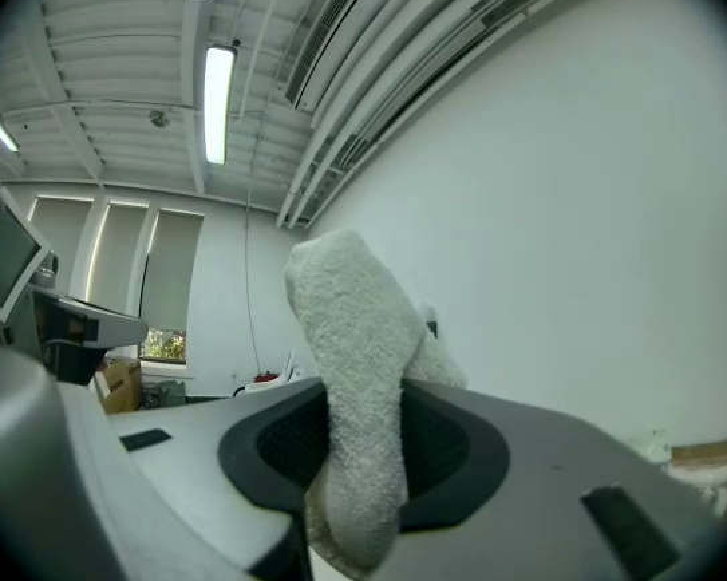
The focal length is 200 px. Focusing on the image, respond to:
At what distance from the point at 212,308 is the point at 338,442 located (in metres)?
2.998

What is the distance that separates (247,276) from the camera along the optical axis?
2.628m

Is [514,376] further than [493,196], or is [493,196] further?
[493,196]

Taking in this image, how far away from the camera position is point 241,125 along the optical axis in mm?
1466

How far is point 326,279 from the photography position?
10.6cm

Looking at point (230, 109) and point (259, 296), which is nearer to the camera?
point (230, 109)

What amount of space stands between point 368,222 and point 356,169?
63.9 cm

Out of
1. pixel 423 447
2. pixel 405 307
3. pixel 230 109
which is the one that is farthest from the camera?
pixel 230 109

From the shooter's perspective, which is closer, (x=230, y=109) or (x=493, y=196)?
(x=493, y=196)

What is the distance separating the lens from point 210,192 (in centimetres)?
233.9

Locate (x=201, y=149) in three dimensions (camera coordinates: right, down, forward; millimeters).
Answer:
(-1823, -1532, 1572)

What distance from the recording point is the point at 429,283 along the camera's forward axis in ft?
3.519

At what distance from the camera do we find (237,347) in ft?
7.959

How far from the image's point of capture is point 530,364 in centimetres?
61.1

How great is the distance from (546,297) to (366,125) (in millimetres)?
1755

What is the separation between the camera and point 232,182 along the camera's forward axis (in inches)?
90.94

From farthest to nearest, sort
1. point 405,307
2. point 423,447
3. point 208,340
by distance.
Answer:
1. point 208,340
2. point 405,307
3. point 423,447

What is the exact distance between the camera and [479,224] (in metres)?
0.827

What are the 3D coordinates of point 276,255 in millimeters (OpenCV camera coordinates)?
(-1318, -524, 2885)

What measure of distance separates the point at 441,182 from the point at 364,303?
1194 mm

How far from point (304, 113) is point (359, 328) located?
2.248 m

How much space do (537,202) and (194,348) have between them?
3.410m

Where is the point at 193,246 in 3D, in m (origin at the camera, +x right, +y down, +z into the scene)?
(-2.348, -0.557, 2.265)
